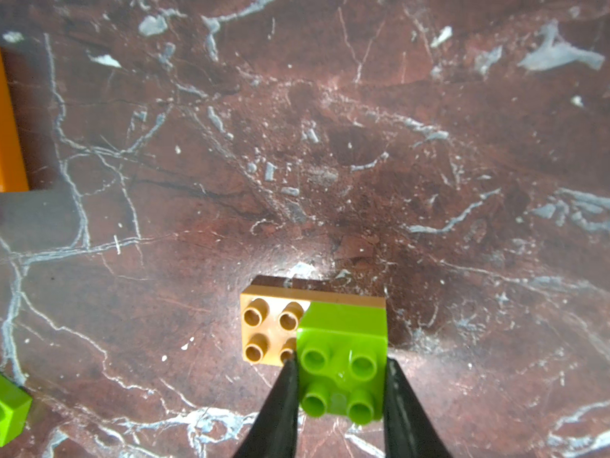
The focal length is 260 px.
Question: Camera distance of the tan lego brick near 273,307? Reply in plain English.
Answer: Measured from the camera, the tan lego brick near 273,307 is 11.0 cm away.

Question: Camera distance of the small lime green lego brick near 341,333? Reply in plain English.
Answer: Measured from the camera, the small lime green lego brick near 341,333 is 8.8 cm away.

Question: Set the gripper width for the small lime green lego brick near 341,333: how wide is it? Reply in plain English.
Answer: The small lime green lego brick near 341,333 is roughly 2.9 cm across.

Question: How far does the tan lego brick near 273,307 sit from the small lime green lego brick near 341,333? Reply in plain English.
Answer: The distance from the small lime green lego brick near 341,333 to the tan lego brick near 273,307 is 3.7 cm.

